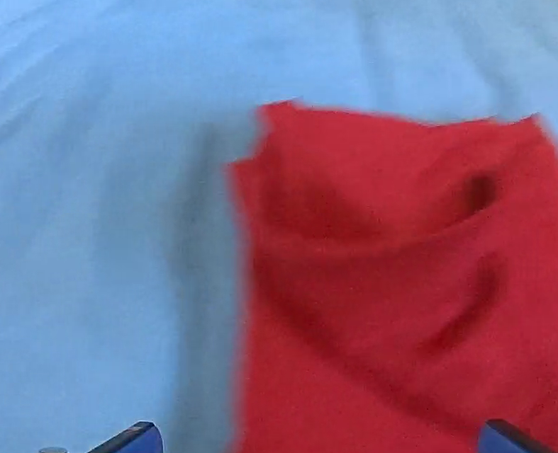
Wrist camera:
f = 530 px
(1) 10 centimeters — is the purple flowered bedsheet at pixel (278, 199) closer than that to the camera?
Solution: I don't see the purple flowered bedsheet anywhere in the frame.
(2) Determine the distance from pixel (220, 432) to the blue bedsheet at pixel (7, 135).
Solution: around 24.6 centimeters
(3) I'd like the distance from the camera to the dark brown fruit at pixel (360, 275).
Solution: I can't see the dark brown fruit here.
